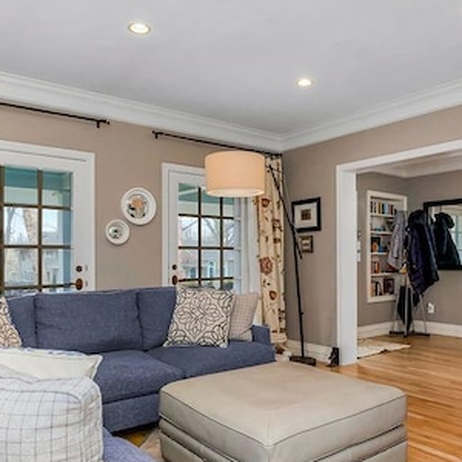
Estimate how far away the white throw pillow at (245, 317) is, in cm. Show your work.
Opposite edges: (247, 292), (239, 341)
Physical span: about 38.0 cm
Span in pixels = sqrt((247 - 239)^2 + (341 - 292)^2) = 50 px
Focal length: about 460 px
Depth = focal length * physical span / span in pixels = 460 * 38.0 / 50 = 349.6 cm
